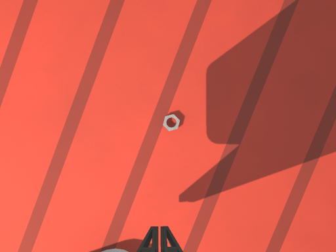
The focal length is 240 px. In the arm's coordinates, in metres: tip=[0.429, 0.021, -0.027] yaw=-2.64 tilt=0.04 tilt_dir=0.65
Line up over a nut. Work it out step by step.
Nut: pixel (174, 126)
Spot straight below the gripper: (160, 212)
Gap right in the image ≈ 0.010 m
Gap up in the image ≈ 0.057 m
Image right, in the arm's axes = (cos(yaw), sin(yaw)) = (cos(-2.64), sin(-2.64)) = (-0.877, -0.481)
Image up, in the arm's axes = (-sin(yaw), cos(yaw)) = (0.481, -0.877)
Move = gap right × image right + gap up × image up = 0.010 × (-0.877, -0.481) + 0.057 × (0.481, -0.877) = (0.019, -0.055) m
Target = tip + move = (0.429, 0.021) + (0.019, -0.055) = (0.448, -0.034) m
Length of the move = √(0.019² + (-0.055)²) = 0.058 m
Lined up already (within 0.02 m)? 0.058 ≥ 0.02, so no
